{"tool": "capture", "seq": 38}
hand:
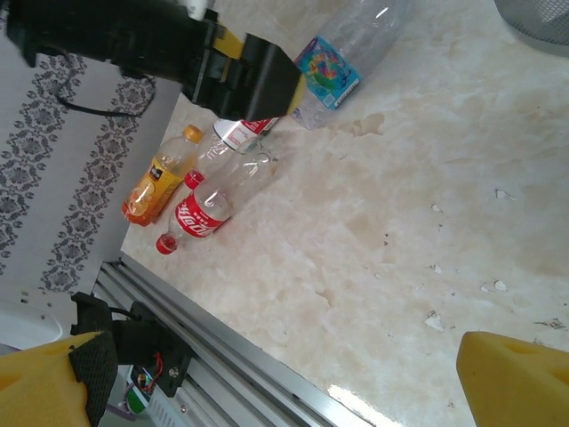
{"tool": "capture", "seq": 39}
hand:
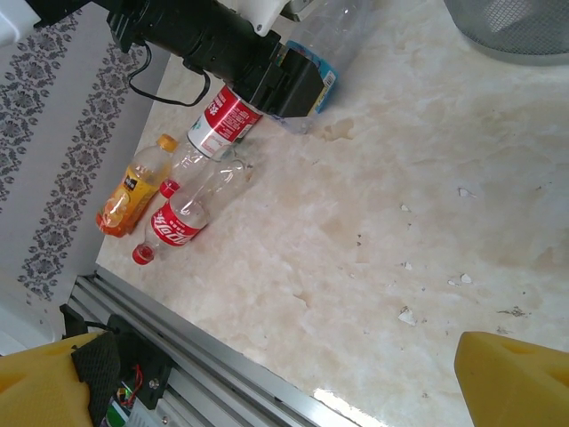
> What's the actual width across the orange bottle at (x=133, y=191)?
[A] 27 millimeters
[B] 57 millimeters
[B] 57 millimeters
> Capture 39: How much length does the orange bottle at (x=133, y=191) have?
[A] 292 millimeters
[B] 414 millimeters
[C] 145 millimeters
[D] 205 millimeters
[D] 205 millimeters
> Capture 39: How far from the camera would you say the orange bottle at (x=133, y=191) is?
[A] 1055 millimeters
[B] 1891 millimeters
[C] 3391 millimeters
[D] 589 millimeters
[D] 589 millimeters
